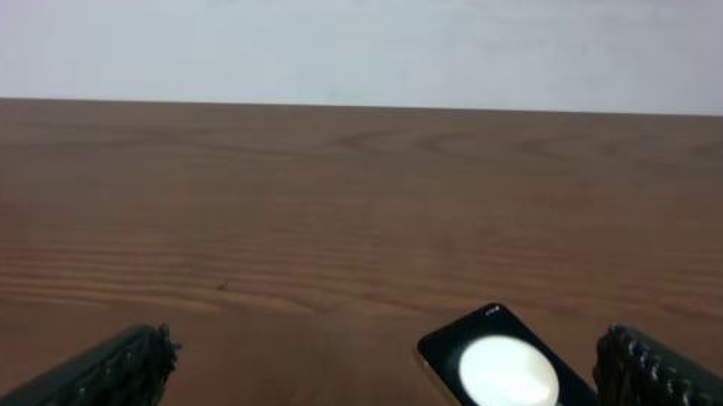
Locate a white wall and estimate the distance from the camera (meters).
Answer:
(382, 6), 0.547 meters

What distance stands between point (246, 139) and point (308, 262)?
0.740 feet

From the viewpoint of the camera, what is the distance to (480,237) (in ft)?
1.28

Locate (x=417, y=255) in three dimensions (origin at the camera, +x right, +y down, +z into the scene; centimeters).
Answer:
(4.4, 4.0, 37.2)

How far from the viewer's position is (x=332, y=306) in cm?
32.8

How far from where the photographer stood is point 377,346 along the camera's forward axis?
30.0cm

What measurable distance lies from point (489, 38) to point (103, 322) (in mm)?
486

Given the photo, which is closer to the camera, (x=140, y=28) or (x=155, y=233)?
(x=155, y=233)

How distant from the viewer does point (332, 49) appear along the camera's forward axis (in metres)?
0.58

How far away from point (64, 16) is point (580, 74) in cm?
63.2

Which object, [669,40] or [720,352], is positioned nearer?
[720,352]

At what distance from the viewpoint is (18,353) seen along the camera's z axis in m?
0.30

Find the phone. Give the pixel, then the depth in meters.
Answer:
[508,387], 0.267 meters

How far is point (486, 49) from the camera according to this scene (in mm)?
568

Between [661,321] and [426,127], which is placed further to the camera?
[426,127]

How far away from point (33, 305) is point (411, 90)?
0.45 meters

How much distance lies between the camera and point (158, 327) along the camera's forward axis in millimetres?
314

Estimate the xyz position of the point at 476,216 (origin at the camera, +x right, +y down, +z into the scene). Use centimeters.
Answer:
(10.0, 1.2, 41.2)

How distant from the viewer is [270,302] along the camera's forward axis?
332 mm
